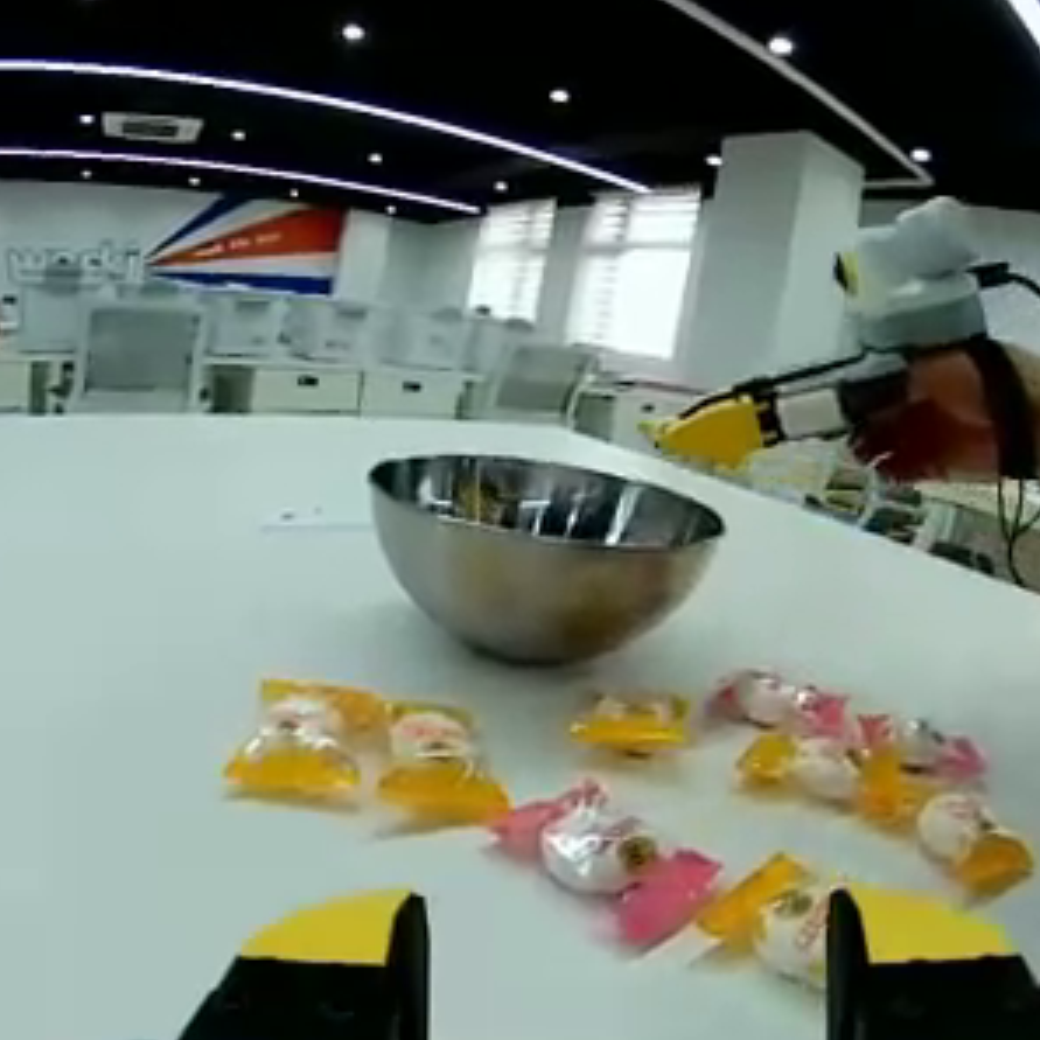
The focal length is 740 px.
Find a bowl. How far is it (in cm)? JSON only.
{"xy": [541, 562], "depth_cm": 32.3}
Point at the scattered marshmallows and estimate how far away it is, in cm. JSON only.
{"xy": [607, 842], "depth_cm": 23.3}
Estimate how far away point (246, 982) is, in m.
0.07
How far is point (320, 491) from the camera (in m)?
0.67
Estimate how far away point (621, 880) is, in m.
0.22
